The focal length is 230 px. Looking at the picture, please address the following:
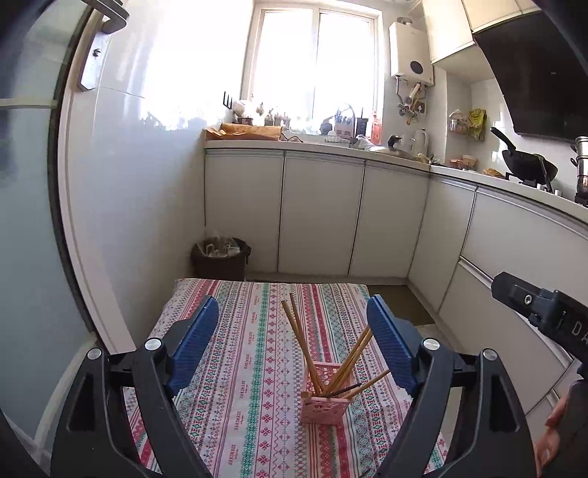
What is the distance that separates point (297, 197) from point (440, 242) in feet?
2.480

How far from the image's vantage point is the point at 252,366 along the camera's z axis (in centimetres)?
40.3

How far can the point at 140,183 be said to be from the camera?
1.698 feet

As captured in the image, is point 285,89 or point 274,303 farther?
point 285,89

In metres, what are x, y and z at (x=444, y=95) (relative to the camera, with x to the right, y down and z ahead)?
(1.054, -1.019, 1.079)

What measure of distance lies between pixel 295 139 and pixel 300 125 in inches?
19.98

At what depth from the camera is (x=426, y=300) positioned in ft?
3.435

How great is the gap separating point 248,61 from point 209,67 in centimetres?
77.1

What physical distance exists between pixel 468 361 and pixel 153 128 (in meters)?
0.780

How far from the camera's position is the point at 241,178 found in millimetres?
1046

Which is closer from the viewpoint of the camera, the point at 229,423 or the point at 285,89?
the point at 229,423

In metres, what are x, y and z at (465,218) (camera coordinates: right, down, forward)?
(0.744, -0.095, 0.771)

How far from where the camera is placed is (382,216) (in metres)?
1.127

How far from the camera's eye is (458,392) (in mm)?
551

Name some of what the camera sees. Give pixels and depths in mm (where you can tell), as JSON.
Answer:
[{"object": "striped tablecloth", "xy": [257, 368], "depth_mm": 402}, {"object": "pink lattice utensil holder", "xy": [323, 405], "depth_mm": 265}, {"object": "dark bin", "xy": [221, 257]}]

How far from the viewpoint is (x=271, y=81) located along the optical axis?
1424mm

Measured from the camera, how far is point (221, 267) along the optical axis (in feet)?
3.016

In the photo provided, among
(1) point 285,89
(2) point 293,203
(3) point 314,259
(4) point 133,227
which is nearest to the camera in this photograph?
(4) point 133,227
